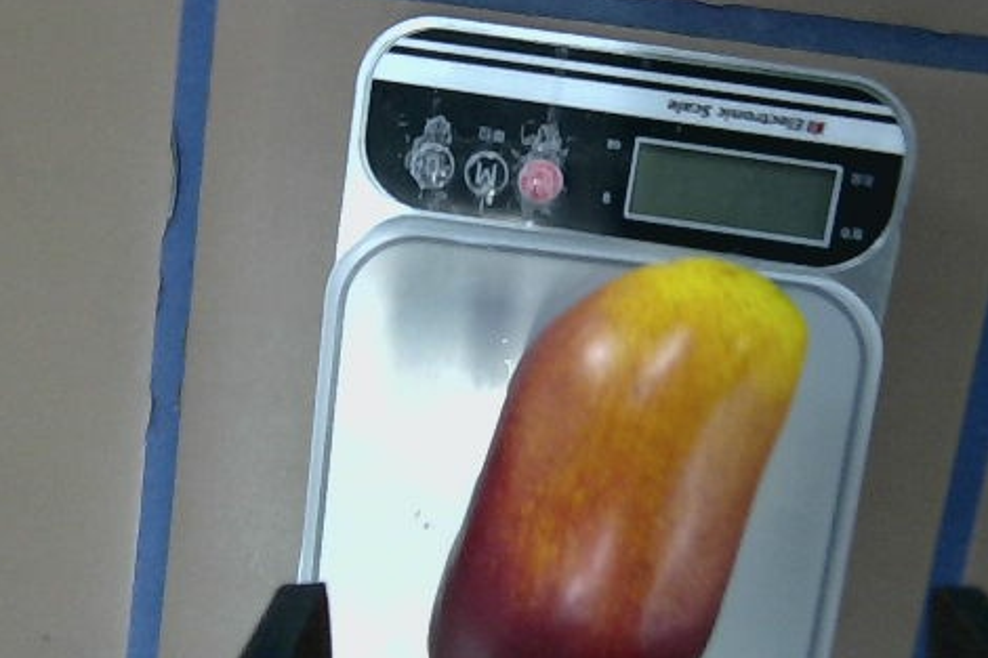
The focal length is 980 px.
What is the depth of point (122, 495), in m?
0.30
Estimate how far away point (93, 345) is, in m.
0.29
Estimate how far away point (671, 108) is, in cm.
26.6
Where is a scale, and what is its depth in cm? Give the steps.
Pixel: (528, 162)
Endpoints: (321, 373), (864, 452)
Span in pixels = sqrt((864 - 321)^2 + (452 - 373)^2) = 549 px
True span ≈ 14.6 cm
Distance from the camera = focal length * true span / span in pixels = 980 * 14.6 / 549 = 26.1 cm
